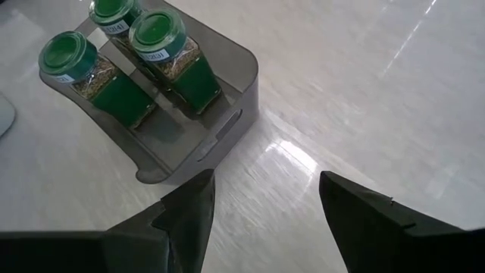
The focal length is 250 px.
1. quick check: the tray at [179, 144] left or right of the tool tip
left
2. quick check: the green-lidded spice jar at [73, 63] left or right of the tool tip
left
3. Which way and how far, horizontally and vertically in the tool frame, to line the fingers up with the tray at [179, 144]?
8.6 centimetres left, then 5.2 centimetres down
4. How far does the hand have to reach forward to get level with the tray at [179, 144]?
16.9 centimetres
